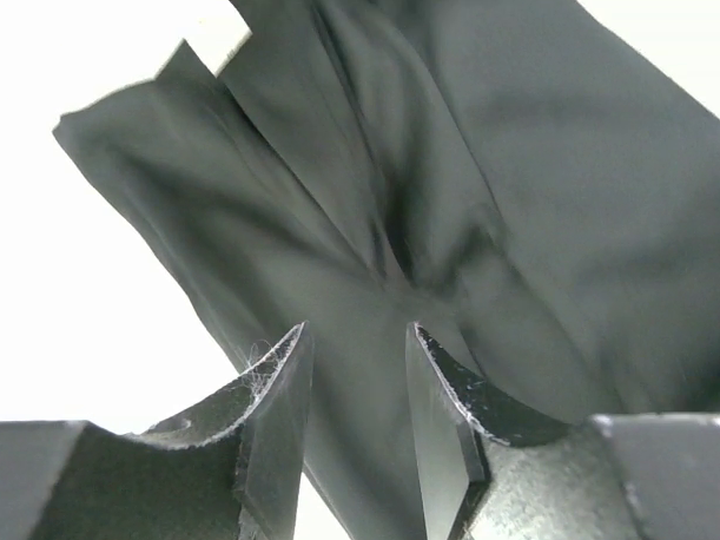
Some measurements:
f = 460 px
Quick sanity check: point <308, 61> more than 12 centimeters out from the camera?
yes

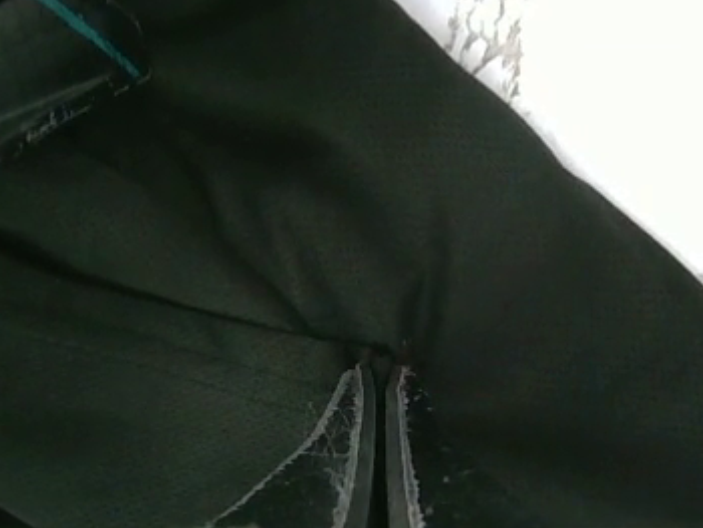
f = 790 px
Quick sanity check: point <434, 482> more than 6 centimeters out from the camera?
yes

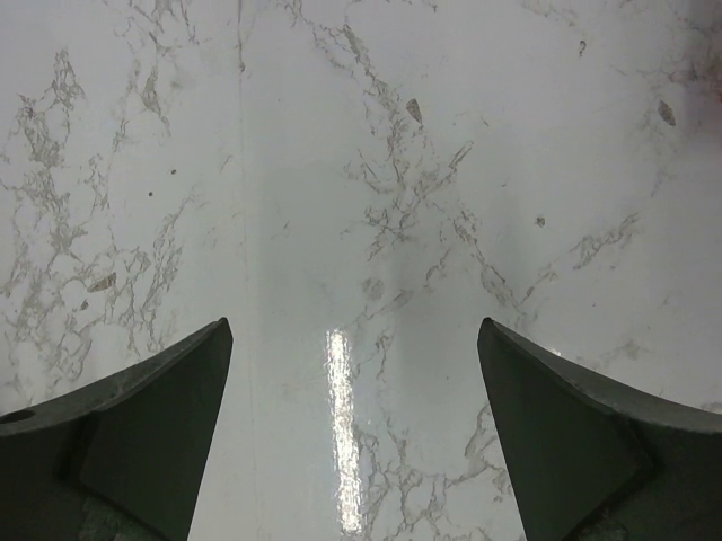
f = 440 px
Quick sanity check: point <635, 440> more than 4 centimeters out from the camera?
yes

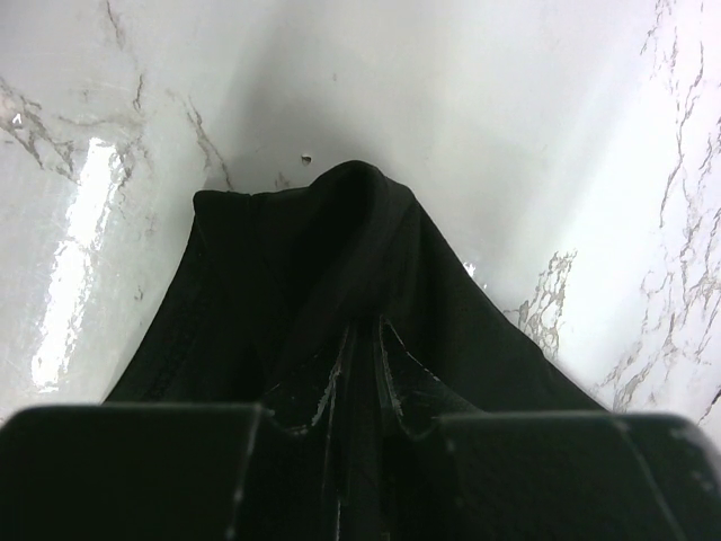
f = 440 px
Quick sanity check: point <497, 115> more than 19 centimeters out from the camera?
no

